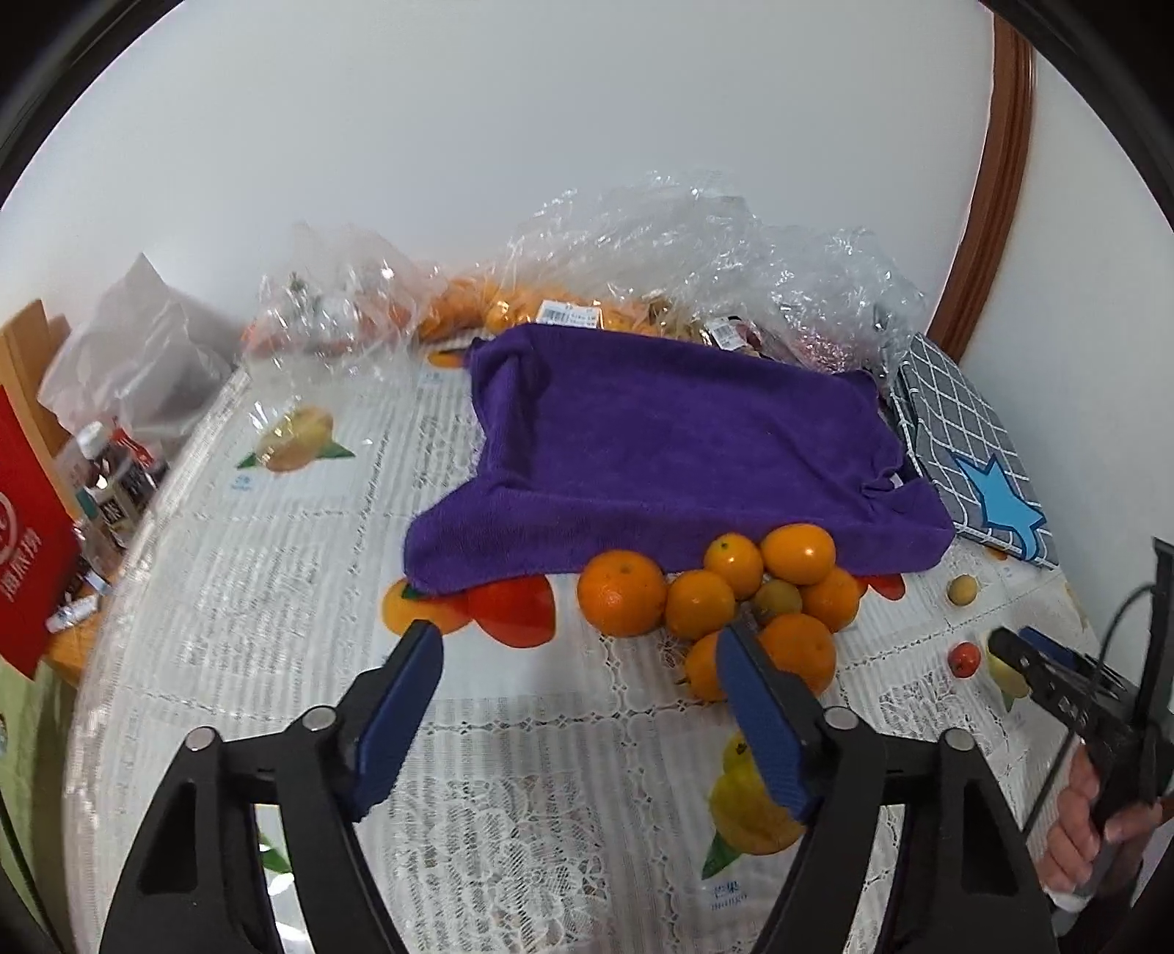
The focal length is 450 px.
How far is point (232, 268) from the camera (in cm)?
36.8
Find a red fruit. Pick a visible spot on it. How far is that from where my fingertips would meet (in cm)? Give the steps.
Where the fingertips would meet: pixel (579, 625), depth: about 13.1 cm
Red fruit: pixel (515, 610), depth: about 21.0 cm
Forward = object depth - fingertip depth = 21.0 - 13.1 = 7.9 cm
Right of the fingertips: about -3.0 cm
Down from the fingertips: about 1.4 cm
Total distance = sqrt(forward^2 + right^2 + down^2) = sqrt(7.9^2 + (-3.0)^2 + 1.4^2) = 8.6 cm
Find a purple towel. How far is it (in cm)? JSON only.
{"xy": [650, 445], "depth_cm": 30.9}
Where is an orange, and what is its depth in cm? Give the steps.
Pixel: (621, 591)
Edges: (577, 593), (667, 593)
Span in pixels = 667 - 577 = 90 px
Actual span: about 4.1 cm
Distance = focal length * actual span / span in pixels = 450 * 4.1 / 90 = 20.5 cm
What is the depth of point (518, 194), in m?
0.39
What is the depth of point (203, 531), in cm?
20.4
